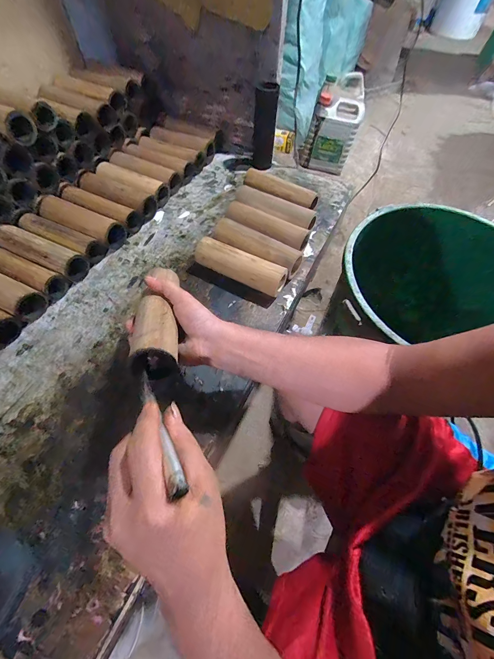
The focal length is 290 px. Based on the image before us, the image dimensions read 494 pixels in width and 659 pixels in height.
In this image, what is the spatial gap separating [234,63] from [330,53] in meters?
0.942

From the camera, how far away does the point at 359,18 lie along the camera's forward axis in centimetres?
123.7

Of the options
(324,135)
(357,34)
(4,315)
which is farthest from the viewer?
(357,34)

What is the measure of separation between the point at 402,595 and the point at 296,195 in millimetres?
681

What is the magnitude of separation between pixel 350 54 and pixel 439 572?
1.917 meters

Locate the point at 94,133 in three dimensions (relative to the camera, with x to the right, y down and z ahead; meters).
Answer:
(-0.344, -0.443, 0.656)

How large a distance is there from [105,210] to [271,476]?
834 millimetres

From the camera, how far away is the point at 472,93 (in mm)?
1513

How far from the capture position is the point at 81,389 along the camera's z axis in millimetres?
441

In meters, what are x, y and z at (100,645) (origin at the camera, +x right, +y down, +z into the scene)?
(-0.147, 0.316, 0.290)

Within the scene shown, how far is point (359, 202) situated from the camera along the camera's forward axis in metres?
1.233

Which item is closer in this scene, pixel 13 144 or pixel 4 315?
pixel 4 315

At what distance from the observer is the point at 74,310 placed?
523mm

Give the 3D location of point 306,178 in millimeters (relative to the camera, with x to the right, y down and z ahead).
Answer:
(156, -396, 763)

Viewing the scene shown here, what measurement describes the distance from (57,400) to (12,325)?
0.500 ft

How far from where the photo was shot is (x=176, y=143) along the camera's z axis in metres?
0.724

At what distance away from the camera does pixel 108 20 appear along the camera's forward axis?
0.709 meters

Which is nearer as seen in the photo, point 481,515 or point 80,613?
point 481,515

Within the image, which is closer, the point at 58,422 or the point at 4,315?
the point at 58,422

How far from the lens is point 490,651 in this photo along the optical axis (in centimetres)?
19.4

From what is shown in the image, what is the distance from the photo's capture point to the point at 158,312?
35.8 centimetres

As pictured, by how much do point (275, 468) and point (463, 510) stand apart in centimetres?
68.9

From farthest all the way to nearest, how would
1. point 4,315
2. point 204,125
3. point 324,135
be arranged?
point 324,135
point 204,125
point 4,315
